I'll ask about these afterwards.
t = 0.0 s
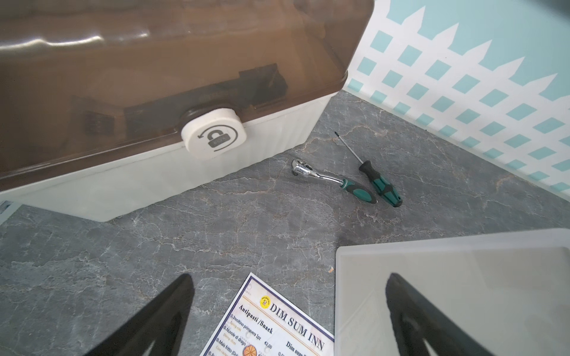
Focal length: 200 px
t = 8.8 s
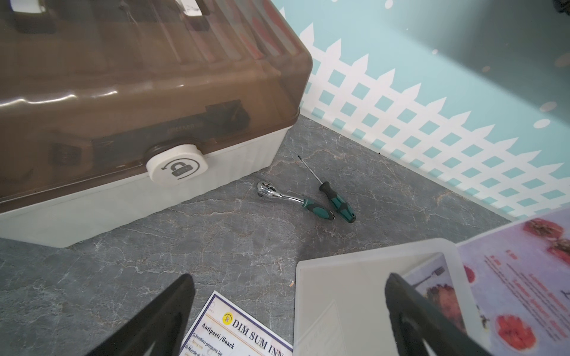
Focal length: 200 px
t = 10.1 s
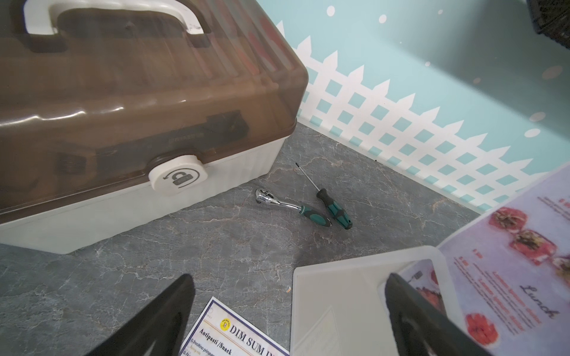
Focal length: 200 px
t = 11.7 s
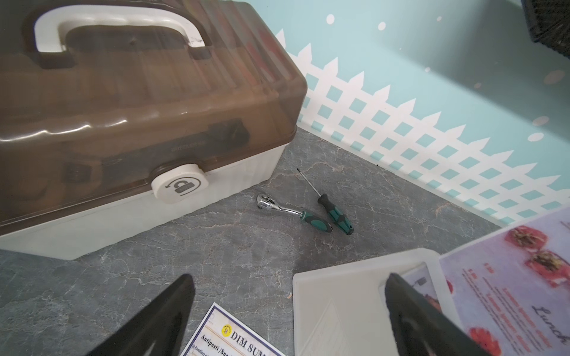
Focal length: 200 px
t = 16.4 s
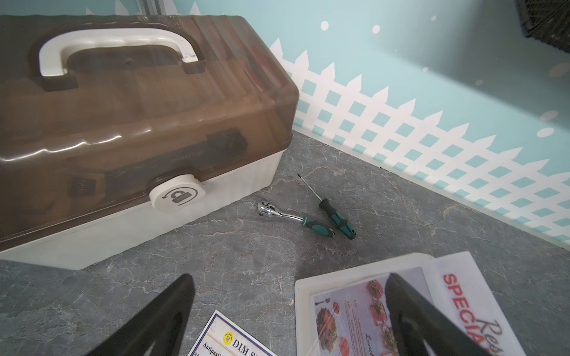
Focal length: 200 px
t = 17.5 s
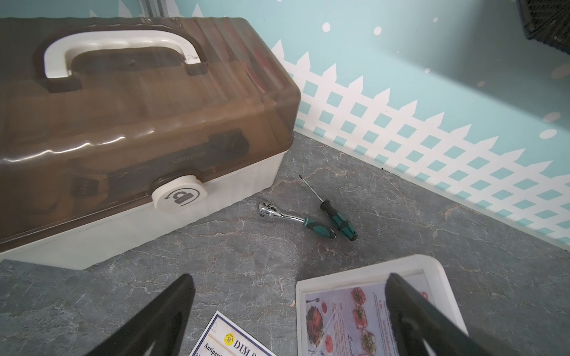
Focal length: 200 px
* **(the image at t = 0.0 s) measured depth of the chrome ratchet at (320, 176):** 12.6 inches
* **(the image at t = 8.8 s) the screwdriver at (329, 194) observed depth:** 15.1 inches
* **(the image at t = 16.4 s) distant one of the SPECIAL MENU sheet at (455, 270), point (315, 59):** point (315, 59)
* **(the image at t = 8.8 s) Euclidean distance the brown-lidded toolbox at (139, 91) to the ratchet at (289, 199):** 10.5 inches
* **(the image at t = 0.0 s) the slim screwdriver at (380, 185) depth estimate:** 13.1 inches
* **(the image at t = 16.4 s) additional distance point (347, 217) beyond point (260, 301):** 4.4 inches
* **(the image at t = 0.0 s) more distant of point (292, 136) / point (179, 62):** point (292, 136)
